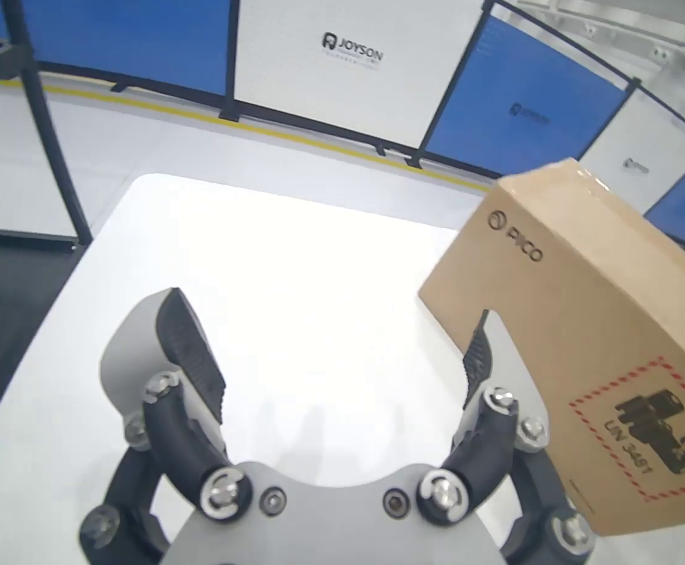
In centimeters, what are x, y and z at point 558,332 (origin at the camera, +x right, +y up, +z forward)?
(18.1, -4.2, 24.3)

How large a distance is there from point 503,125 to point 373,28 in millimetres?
1268

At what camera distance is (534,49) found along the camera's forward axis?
2.01 m

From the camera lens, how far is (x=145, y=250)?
0.31 metres

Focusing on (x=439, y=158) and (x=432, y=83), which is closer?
(x=432, y=83)

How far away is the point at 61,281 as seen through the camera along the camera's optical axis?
1.652 feet

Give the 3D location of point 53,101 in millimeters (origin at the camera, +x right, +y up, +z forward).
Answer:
(-1727, 1090, 1610)

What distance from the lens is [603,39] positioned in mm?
2564

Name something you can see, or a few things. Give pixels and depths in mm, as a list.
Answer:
- box [570,340]: 235 mm

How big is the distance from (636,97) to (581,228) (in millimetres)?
3334

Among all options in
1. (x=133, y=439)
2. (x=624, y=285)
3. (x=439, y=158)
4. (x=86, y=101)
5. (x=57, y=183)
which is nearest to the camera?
(x=133, y=439)

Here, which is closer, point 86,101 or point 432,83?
point 86,101

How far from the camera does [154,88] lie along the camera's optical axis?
1957 millimetres

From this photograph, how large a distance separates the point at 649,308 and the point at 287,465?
0.932ft

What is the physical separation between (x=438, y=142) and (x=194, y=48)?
1878mm

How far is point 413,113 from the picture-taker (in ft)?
7.48

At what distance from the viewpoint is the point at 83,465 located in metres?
0.17

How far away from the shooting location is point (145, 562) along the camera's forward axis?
0.190 feet
